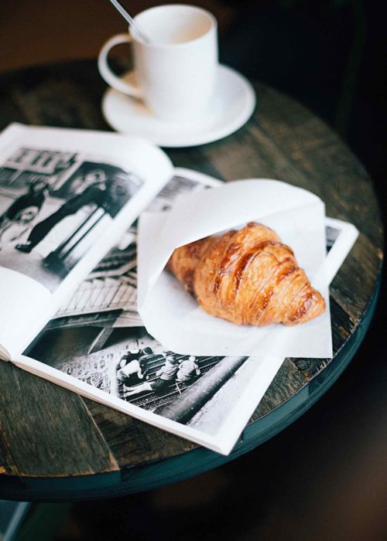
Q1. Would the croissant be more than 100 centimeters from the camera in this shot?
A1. no

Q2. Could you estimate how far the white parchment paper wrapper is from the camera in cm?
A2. From where the picture was taken, the white parchment paper wrapper is about 63.8 centimeters away.

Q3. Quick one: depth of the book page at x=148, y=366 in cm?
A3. The distance from the camera to the book page at x=148, y=366 is 60.3 centimeters.

